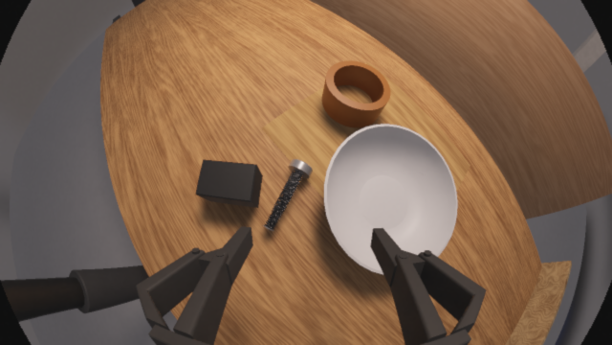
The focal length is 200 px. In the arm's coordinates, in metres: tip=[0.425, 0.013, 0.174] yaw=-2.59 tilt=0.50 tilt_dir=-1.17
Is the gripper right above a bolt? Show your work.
Bolt: pixel (288, 191)
Spot straight below the gripper: (303, 237)
Error right in the image ≈ -0.020 m
Error up in the image ≈ 0.053 m
Image right, in the arm's axes = (cos(yaw), sin(yaw)) = (cos(-2.59), sin(-2.59)) = (-0.852, -0.524)
Image up, in the arm's axes = (-sin(yaw), cos(yaw)) = (0.524, -0.852)
Move = error right × image right + error up × image up = -0.020 × (-0.852, -0.524) + 0.053 × (0.524, -0.852) = (0.045, -0.035) m
Goal = tip + move = (0.425, 0.013) + (0.045, -0.035) = (0.470, -0.022) m
Length of the move = √(0.045² + (-0.035)²) = 0.057 m
Lined up (within 0.02 m)? 0.057 ≥ 0.02, so no
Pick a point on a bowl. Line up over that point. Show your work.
Bowl: pixel (389, 193)
Spot straight below the gripper: (303, 237)
Error right in the image ≈ 0.118 m
Error up in the image ≈ 0.056 m
Image right, in the arm's axes = (cos(yaw), sin(yaw)) = (cos(-2.59), sin(-2.59)) = (-0.852, -0.524)
Image up, in the arm's axes = (-sin(yaw), cos(yaw)) = (0.524, -0.852)
Move = error right × image right + error up × image up = 0.118 × (-0.852, -0.524) + 0.056 × (0.524, -0.852) = (-0.071, -0.110) m
Goal = tip + move = (0.425, 0.013) + (-0.071, -0.110) = (0.354, -0.097) m
Length of the move = √((-0.071)² + (-0.110)²) = 0.131 m
Lined up before moving (within 0.02 m)? 0.131 ≥ 0.02, so no
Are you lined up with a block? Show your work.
Block: pixel (229, 183)
Spot straight below the gripper: (303, 237)
Error right in the image ≈ -0.084 m
Error up in the image ≈ 0.054 m
Image right, in the arm's axes = (cos(yaw), sin(yaw)) = (cos(-2.59), sin(-2.59)) = (-0.852, -0.524)
Image up, in the arm's axes = (-sin(yaw), cos(yaw)) = (0.524, -0.852)
Move = error right × image right + error up × image up = -0.084 × (-0.852, -0.524) + 0.054 × (0.524, -0.852) = (0.100, -0.002) m
Goal = tip + move = (0.425, 0.013) + (0.100, -0.002) = (0.525, 0.011) m
Length of the move = √(0.100² + (-0.002)²) = 0.100 m
Lined up (within 0.02 m)? 0.100 ≥ 0.02, so no
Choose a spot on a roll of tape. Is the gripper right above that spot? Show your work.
Roll of tape: pixel (360, 80)
Spot straight below the gripper: (303, 237)
Error right in the image ≈ 0.090 m
Error up in the image ≈ 0.240 m
Image right, in the arm's axes = (cos(yaw), sin(yaw)) = (cos(-2.59), sin(-2.59)) = (-0.852, -0.524)
Image up, in the arm's axes = (-sin(yaw), cos(yaw)) = (0.524, -0.852)
Move = error right × image right + error up × image up = 0.090 × (-0.852, -0.524) + 0.240 × (0.524, -0.852) = (0.049, -0.252) m
Goal = tip + move = (0.425, 0.013) + (0.049, -0.252) = (0.474, -0.239) m
Length of the move = √(0.049² + (-0.252)²) = 0.257 m
Lined up (within 0.02 m)? 0.257 ≥ 0.02, so no
